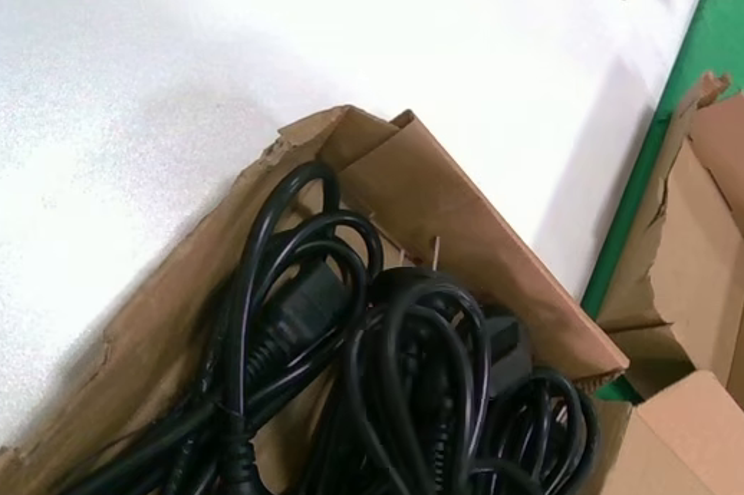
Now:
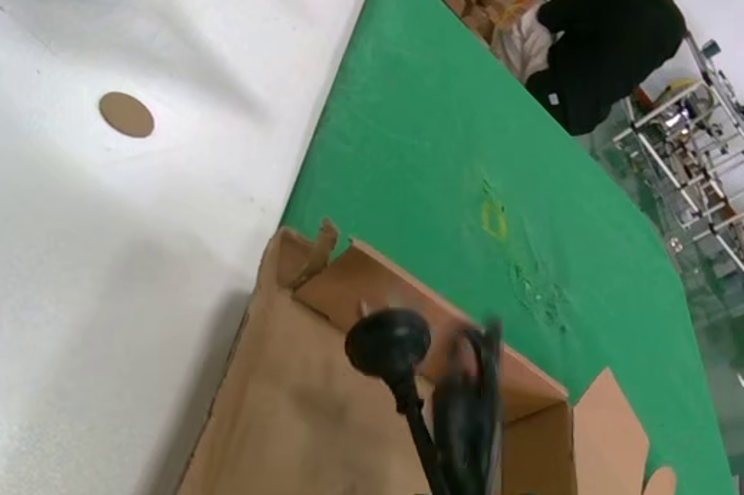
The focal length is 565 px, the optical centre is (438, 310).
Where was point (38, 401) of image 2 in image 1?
[586, 121]
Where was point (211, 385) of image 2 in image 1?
[637, 150]
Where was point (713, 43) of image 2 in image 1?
out of view
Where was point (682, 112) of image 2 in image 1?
out of view
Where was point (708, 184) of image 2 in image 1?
out of view
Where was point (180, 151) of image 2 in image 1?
[636, 13]
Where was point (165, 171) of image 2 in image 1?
[630, 23]
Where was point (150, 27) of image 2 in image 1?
out of view
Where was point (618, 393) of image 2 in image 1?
out of view
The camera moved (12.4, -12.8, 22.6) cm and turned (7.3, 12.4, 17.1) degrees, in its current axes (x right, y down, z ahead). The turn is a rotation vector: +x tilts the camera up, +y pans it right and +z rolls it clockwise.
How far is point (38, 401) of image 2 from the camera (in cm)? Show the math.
Match in image 1: (586, 121)
Lens distortion: small
With the camera's turn undone = (586, 121) rotated by (-7.3, -12.4, -17.1) degrees = (412, 185)
Disparity in x = 412 - 38 = 374 px
Pixels from centre = 412 - 438 = -26 px
Depth = (focal length · move right - pixels from centre · move ahead) / disparity = (565 · 12.4 - (-26) · 22.6) / 374 = (7006 - (-587.6)) / 374 = 7593.6 / 374 = 20.3 cm
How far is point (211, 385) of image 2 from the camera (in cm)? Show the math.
Match in image 1: (637, 150)
Lens distortion: small
With the camera's turn undone = (637, 150) rotated by (-7.3, -12.4, -17.1) degrees = (464, 200)
Disparity in x = 464 - 211 = 253 px
Pixels from centre = 464 - 438 = 26 px
Depth = (focal length · move right - pixels from centre · move ahead) / disparity = (565 · 12.4 - 26 · 22.6) / 253 = (7006 - 587.6) / 253 = 6418.4 / 253 = 25.4 cm
